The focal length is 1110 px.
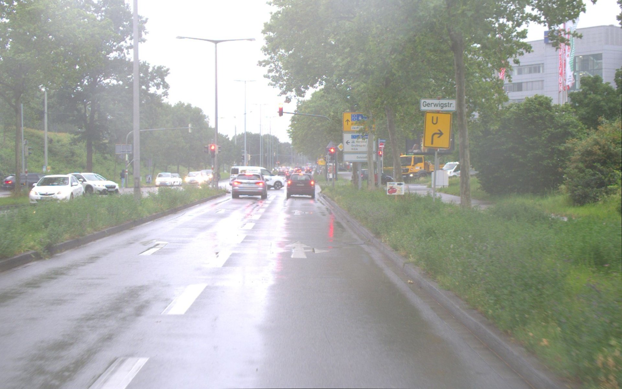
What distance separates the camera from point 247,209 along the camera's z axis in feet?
199

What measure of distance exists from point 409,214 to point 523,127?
29.6 metres

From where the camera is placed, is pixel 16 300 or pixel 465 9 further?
pixel 465 9

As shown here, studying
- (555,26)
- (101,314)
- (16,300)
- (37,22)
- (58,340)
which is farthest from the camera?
(37,22)

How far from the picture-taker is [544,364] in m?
8.24

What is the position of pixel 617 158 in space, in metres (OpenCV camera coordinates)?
(11.91, -1.22, 42.78)

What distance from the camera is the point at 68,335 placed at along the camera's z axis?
33.7 feet

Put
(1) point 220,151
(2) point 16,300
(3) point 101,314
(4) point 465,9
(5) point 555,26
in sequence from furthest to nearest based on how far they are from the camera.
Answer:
(1) point 220,151, (5) point 555,26, (4) point 465,9, (2) point 16,300, (3) point 101,314

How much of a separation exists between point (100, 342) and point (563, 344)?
4056 mm

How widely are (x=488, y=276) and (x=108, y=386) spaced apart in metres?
4.86

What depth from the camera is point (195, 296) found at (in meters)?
13.6

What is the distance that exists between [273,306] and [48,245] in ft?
24.2

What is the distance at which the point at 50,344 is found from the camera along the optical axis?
9731mm

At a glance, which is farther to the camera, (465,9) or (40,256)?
(465,9)

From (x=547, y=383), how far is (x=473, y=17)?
1380cm

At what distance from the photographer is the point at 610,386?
697cm

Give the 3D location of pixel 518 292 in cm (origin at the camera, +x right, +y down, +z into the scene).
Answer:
(197, 95, 1041)

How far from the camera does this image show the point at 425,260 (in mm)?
17223

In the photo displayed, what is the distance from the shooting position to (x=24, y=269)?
16893 millimetres

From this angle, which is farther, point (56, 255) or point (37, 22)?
point (37, 22)

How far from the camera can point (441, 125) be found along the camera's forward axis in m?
22.9

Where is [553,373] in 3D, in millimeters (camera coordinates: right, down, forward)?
(1749, 1302, 7950)

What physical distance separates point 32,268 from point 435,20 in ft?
28.4
